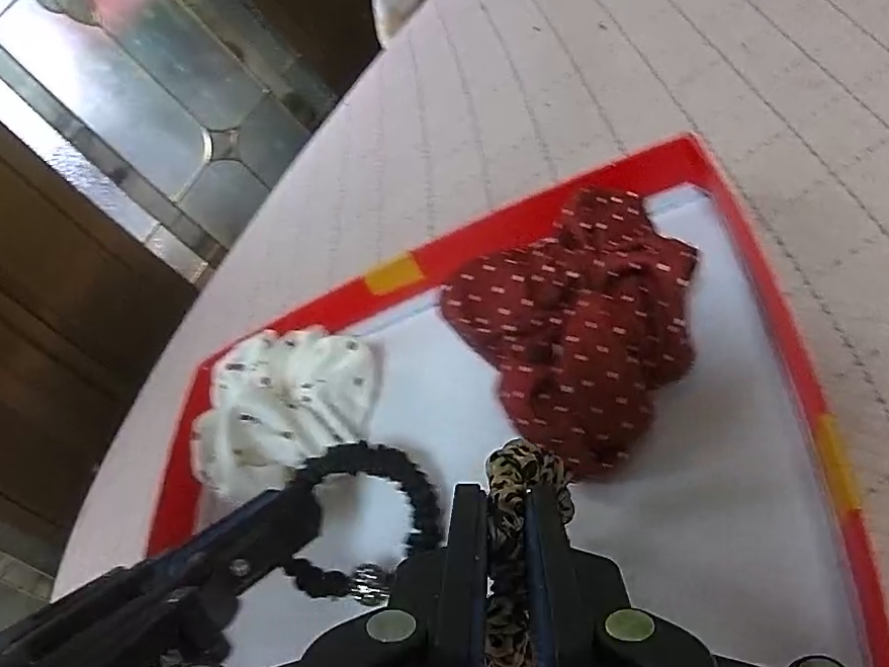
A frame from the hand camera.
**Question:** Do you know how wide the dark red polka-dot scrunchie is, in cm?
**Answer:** Around 6.7 cm

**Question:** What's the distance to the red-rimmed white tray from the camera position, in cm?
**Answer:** Around 15.1 cm

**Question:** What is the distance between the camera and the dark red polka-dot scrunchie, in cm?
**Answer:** Around 17.8 cm

